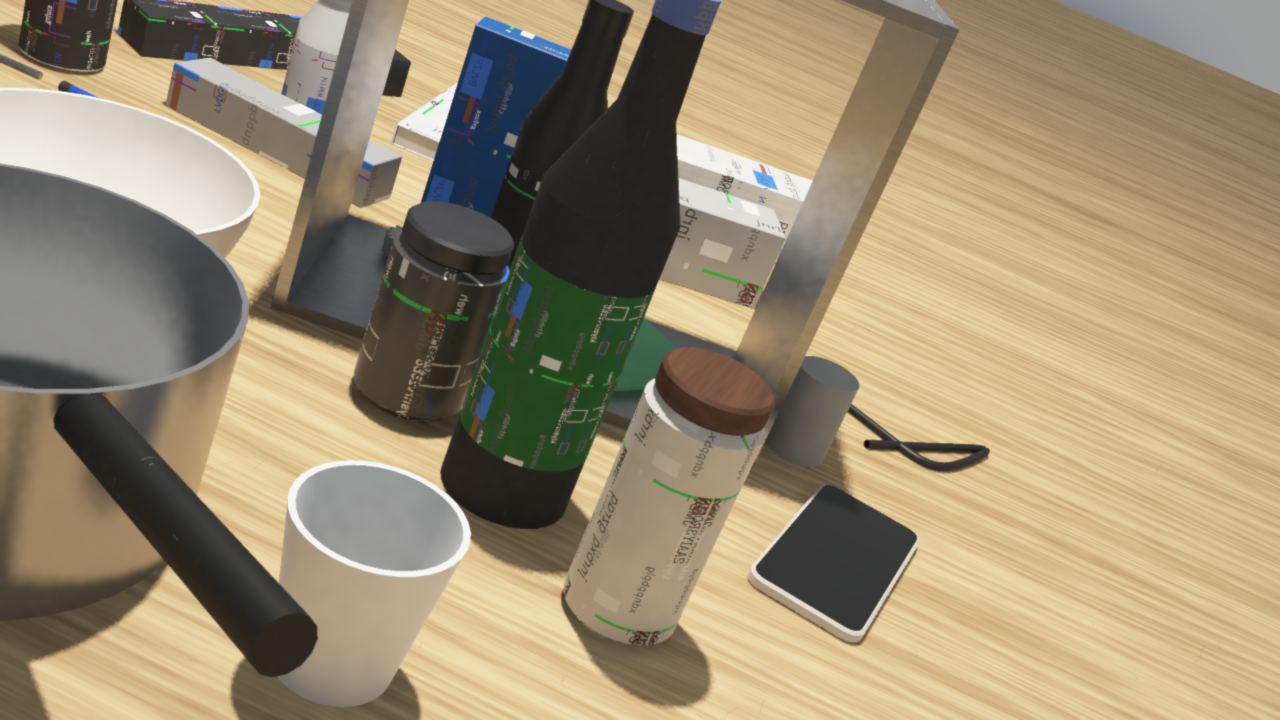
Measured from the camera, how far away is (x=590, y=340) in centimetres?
68.1

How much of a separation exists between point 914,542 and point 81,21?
74.9 centimetres

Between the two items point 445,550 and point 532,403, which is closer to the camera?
point 445,550

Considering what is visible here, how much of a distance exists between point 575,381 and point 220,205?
0.969 feet

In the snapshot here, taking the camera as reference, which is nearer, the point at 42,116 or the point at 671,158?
the point at 671,158

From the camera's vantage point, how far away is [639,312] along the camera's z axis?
0.691 metres

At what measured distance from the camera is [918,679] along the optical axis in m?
0.745

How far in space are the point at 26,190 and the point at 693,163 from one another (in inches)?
26.27

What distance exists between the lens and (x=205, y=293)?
64.4 centimetres

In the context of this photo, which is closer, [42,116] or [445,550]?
[445,550]

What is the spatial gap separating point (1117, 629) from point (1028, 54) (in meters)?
2.677

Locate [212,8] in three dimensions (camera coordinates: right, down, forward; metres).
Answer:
(-0.390, -0.321, 1.208)

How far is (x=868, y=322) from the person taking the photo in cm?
121.9

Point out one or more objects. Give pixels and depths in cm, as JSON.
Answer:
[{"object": "phone", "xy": [835, 562], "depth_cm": 80.7}]

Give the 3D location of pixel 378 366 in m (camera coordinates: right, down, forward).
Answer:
(-0.153, 0.004, 0.775)

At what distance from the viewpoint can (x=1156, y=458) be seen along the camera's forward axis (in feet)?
3.870

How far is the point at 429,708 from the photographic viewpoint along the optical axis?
589mm

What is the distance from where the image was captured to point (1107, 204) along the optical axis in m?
2.061
